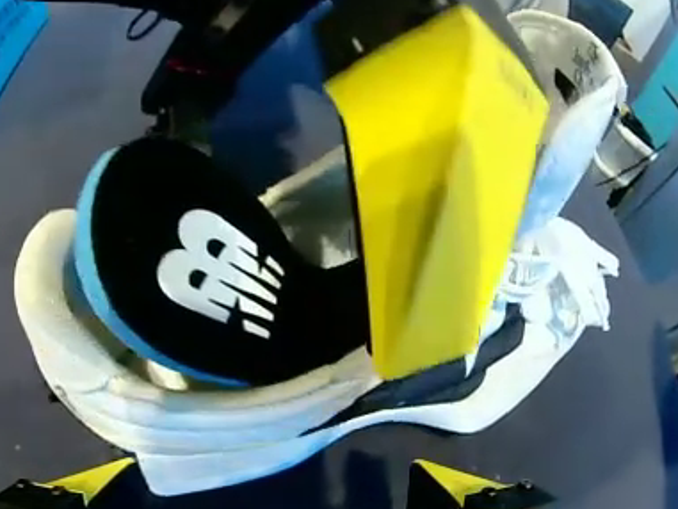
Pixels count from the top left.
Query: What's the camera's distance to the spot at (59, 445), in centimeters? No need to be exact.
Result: Approximately 14 cm
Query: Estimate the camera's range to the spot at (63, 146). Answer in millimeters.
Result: Approximately 242 mm
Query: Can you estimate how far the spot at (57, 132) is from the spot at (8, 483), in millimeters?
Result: Approximately 280 mm
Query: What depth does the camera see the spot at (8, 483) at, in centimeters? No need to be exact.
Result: Approximately 11 cm
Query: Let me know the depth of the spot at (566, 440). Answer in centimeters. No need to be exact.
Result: Approximately 20 cm
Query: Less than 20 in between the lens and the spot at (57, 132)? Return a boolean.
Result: True
